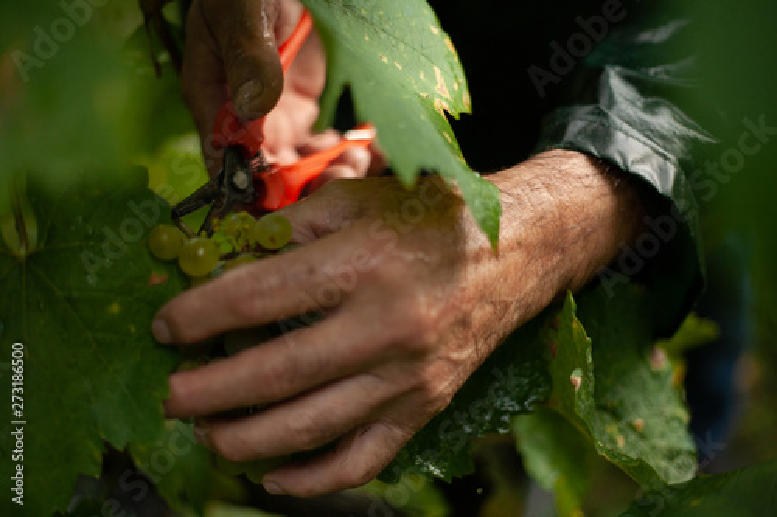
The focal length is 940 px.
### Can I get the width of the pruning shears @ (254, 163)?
approximately 5.6 centimetres

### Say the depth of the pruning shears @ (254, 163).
approximately 47.4 centimetres

